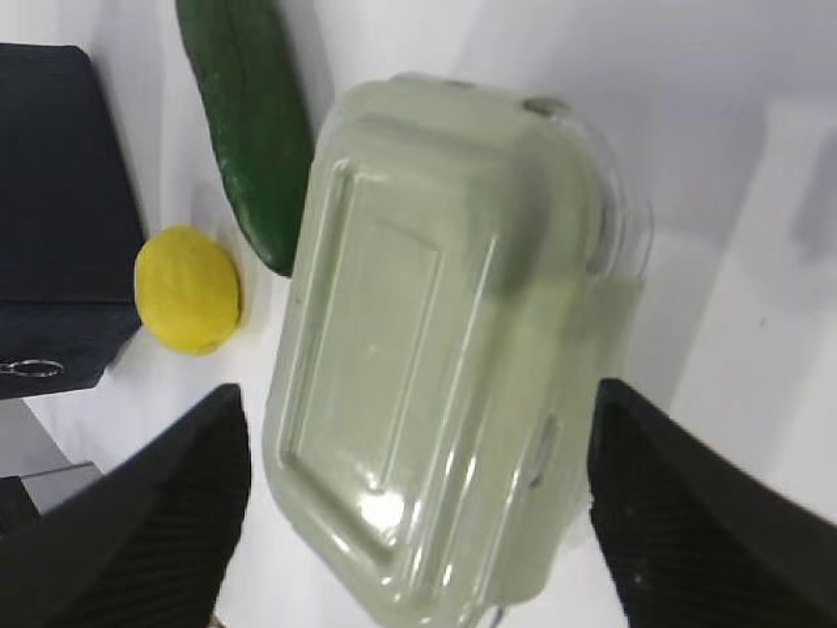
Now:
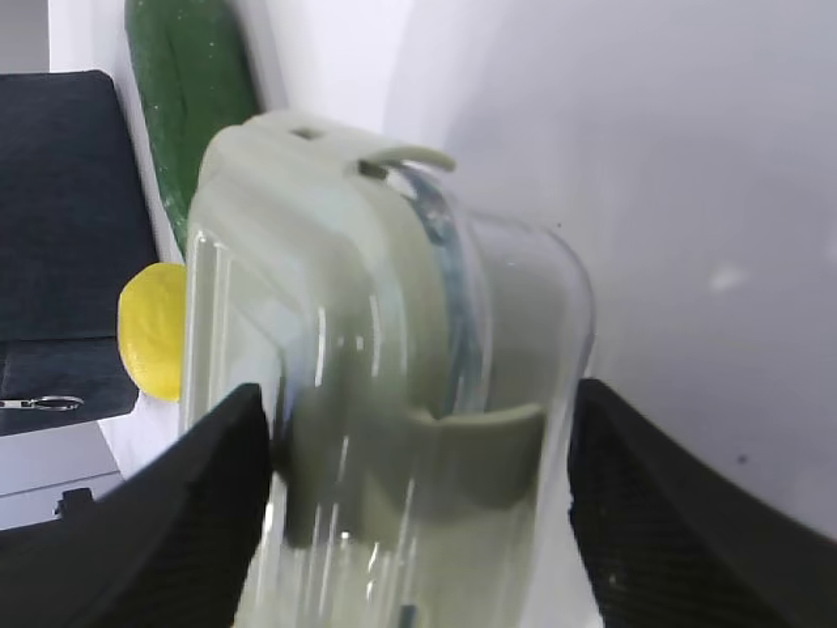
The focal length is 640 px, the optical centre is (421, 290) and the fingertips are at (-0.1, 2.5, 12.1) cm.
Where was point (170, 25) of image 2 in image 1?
[229, 4]
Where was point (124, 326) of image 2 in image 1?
[145, 282]
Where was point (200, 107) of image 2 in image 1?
[259, 78]
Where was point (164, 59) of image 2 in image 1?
[223, 33]
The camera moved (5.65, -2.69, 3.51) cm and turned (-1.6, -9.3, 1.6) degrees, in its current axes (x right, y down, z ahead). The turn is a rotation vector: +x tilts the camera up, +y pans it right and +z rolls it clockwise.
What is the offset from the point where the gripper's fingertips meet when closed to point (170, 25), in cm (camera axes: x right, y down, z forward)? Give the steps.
Same point in image 1: (229, 4)
Lens distortion: small
Corrected for the turn = (229, 4) rotated by (1.6, 9.3, -1.6) degrees = (328, -3)
Parallax in x = 328 - 170 = 158 px
Pixels from centre = 328 - 421 = -93 px
Depth = (focal length × move right - pixels from centre × move ahead) / parallax = (640 × 5.65 - (-93) × 3.51) / 158 = (3616 - (-326.43)) / 158 = 3942.43 / 158 = 25.0 cm
Right of the camera ≈ -9.7 cm
Down from the camera ≈ -10.2 cm
From the fingertips = (right, down, depth) - fingertips = (-9.7, -10.2, 25.0) - (-0.1, 2.5, 12.1) = (-9.6, -12.7, 12.9) cm
Between the fingers? no
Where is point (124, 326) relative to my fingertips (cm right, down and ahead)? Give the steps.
Same point in image 1: (145, 282)
Lens distortion: small
Corrected for the turn = (145, 282) rotated by (1.6, 9.3, -1.6) degrees = (261, 271)
Parallax in x = 261 - 124 = 137 px
Pixels from centre = 261 - 421 = -160 px
Depth = (focal length × move right - pixels from centre × move ahead) / parallax = (640 × 5.65 - (-160) × 3.51) / 137 = (3616 - (-561.6)) / 137 = 4177.6 / 137 = 30.5 cm
Right of the camera ≈ -14.0 cm
Down from the camera ≈ 1.7 cm
From the fingertips = (right, down, depth) - fingertips = (-14.0, 1.7, 30.5) - (-0.1, 2.5, 12.1) = (-13.9, -0.8, 18.4) cm
Between the fingers? no
